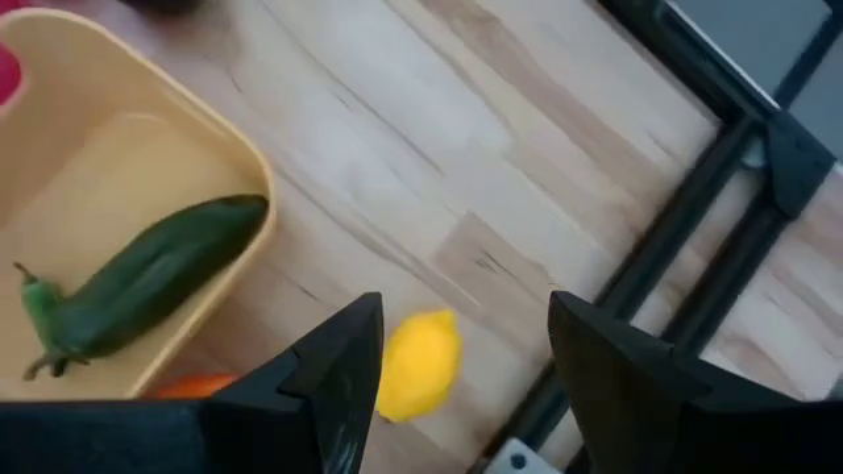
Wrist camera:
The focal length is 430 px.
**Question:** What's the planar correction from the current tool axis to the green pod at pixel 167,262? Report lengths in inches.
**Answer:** left 5.9 and down 1.4

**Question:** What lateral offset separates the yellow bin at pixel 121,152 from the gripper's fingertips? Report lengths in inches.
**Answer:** left 7.6

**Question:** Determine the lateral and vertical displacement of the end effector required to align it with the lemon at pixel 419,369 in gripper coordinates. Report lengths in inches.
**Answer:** left 0.6 and down 3.7

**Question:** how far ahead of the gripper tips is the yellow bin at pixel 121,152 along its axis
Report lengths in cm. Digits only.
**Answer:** 15.7

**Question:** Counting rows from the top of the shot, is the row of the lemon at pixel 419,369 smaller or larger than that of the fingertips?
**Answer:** larger

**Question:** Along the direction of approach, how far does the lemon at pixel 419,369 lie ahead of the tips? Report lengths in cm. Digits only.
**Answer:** 9.8

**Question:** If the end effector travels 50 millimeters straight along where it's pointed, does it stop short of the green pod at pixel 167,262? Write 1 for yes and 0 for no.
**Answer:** 1

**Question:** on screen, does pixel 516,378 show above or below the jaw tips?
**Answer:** below

